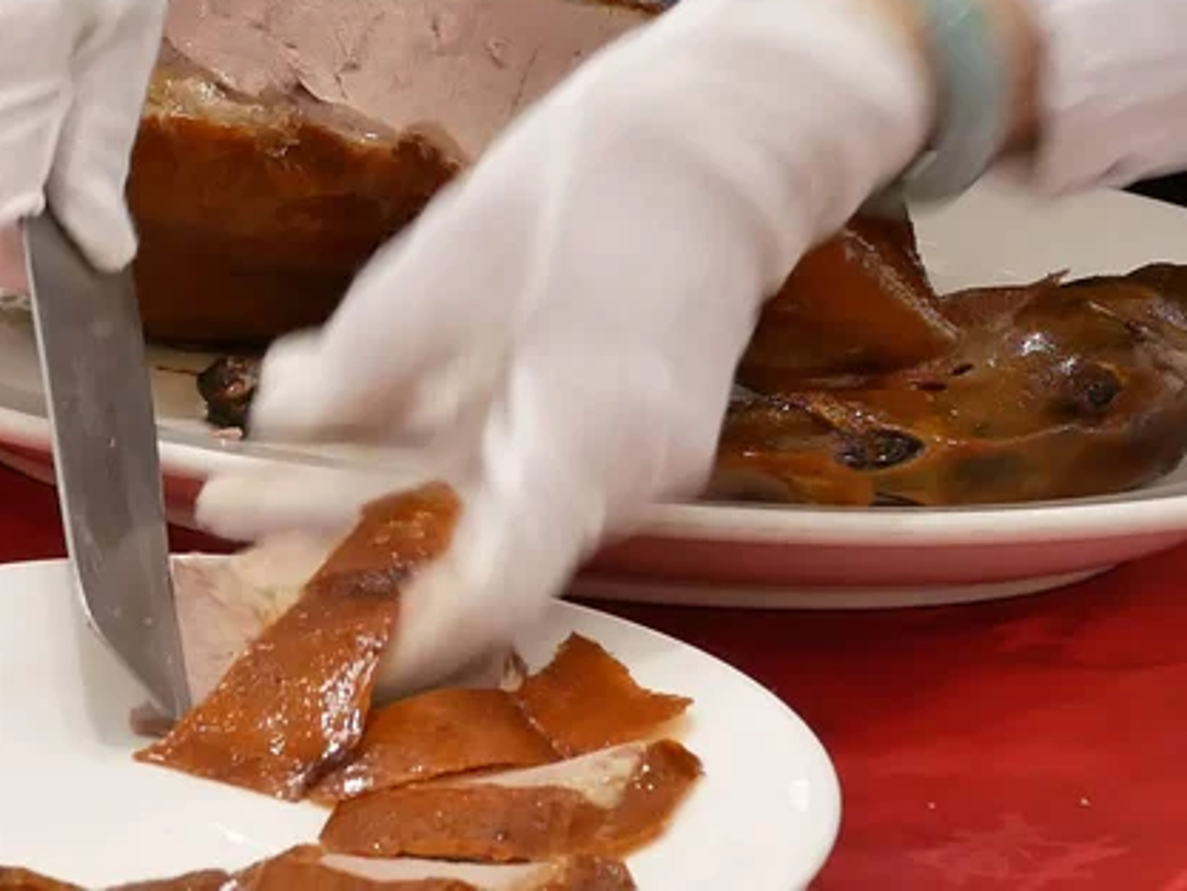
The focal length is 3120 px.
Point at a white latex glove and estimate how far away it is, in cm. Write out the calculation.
Pixel: (590, 291)
Edges: (254, 536), (852, 7)
Size in the image = sqrt((852 - 254)^2 + (536 - 7)^2) = 798 px
Real size ≈ 18.3 cm
Distance = focal length * real size / size in the image = 3120 * 18.3 / 798 = 71.5 cm
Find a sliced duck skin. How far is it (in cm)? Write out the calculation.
Pixel: (525, 809)
Edges: (323, 838), (698, 778)
Size in the image = sqrt((698 - 323)^2 + (838 - 778)^2) = 380 px
Real size ≈ 7.9 cm
Distance = focal length * real size / size in the image = 3120 * 7.9 / 380 = 64.9 cm
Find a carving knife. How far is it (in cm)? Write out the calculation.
Pixel: (109, 454)
Edges: (46, 214), (172, 715)
Size in the image = sqrt((172 - 46)^2 + (715 - 214)^2) = 517 px
Real size ≈ 11.9 cm
Distance = focal length * real size / size in the image = 3120 * 11.9 / 517 = 71.8 cm
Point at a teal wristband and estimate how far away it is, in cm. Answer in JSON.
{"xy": [949, 49], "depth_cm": 71.7}
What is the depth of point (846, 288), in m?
0.809
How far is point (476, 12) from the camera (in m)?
0.914
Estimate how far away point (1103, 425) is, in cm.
79.1
